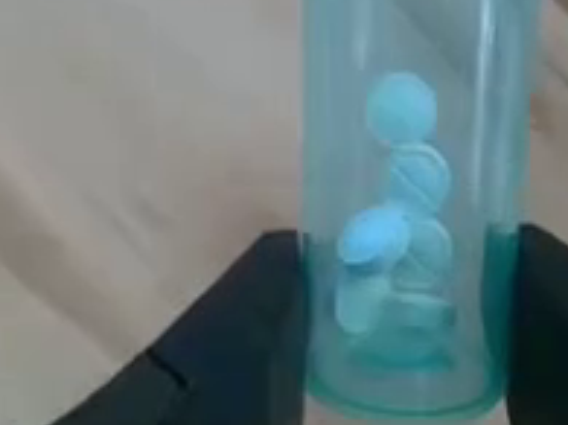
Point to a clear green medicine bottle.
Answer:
[412, 106]

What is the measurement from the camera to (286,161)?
163mm

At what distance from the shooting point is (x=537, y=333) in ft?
0.29

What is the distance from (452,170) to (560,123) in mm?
64

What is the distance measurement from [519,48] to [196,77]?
0.08 m

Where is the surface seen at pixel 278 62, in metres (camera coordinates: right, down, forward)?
(-0.001, -0.026, 0.162)

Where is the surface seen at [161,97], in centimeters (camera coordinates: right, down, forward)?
(-2.1, -2.1, 16.6)

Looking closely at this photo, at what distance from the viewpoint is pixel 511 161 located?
100 mm

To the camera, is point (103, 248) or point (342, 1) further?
point (103, 248)

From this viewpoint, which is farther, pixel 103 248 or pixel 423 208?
pixel 103 248

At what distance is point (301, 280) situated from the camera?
0.10 meters

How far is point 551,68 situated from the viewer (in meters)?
0.15

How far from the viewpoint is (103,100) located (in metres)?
0.17

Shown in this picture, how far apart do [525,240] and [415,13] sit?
2.8 centimetres

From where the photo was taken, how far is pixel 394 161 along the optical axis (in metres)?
0.10

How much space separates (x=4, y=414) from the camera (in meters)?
0.17
